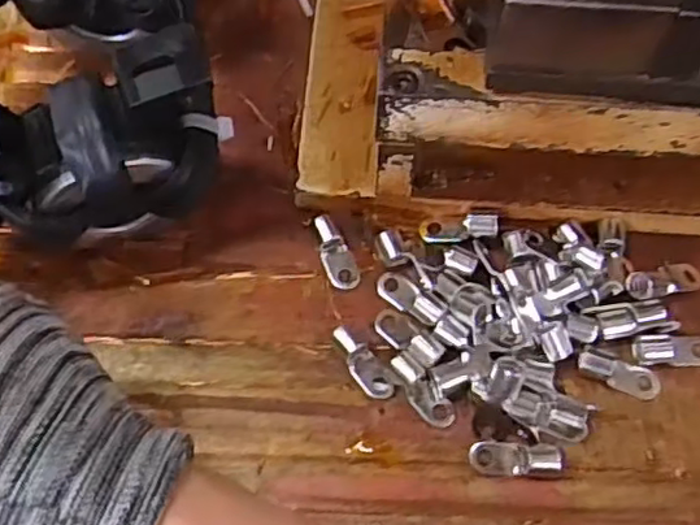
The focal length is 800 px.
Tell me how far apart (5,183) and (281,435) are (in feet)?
0.448

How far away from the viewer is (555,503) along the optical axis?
0.288 metres

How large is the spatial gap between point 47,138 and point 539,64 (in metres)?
0.165

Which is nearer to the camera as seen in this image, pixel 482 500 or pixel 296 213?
pixel 482 500

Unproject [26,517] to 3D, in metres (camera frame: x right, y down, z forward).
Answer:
(-0.084, 0.066, 0.207)

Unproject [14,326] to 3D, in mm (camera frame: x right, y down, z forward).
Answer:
(-94, 18, 223)

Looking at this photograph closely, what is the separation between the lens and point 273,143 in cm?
35.4

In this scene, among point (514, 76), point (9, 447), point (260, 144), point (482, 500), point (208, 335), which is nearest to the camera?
point (9, 447)

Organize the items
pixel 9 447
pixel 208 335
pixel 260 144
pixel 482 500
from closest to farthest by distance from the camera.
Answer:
pixel 9 447, pixel 482 500, pixel 208 335, pixel 260 144

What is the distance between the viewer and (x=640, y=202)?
324mm

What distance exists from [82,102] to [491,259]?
16.8 cm

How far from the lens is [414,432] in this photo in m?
0.300

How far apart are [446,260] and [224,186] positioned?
102 millimetres

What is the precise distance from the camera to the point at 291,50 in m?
0.375

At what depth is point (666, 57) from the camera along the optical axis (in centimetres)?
24.8

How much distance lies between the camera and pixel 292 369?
31.3 centimetres

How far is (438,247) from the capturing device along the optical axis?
1.084 feet

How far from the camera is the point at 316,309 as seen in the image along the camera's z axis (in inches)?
12.67

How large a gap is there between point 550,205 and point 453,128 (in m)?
0.072

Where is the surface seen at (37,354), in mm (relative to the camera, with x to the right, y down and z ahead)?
(-87, 25, 221)

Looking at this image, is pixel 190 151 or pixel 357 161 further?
pixel 357 161

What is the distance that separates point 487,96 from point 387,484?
0.142m

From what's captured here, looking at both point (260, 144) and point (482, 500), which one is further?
point (260, 144)
